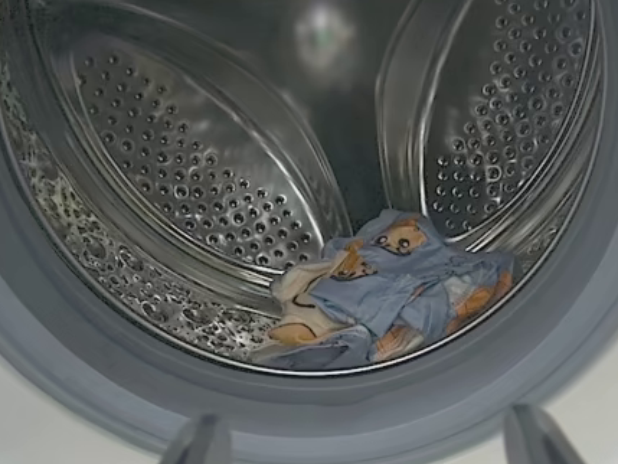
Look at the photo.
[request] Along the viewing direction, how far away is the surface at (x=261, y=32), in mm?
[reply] 658 millimetres
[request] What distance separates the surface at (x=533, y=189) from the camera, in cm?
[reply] 67.9 centimetres
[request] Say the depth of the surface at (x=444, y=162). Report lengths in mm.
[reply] 686 millimetres
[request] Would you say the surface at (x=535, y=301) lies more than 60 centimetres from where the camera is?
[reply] no
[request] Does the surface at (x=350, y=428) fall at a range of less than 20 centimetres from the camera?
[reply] no
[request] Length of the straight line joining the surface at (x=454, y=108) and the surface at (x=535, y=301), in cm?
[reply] 35.8 centimetres
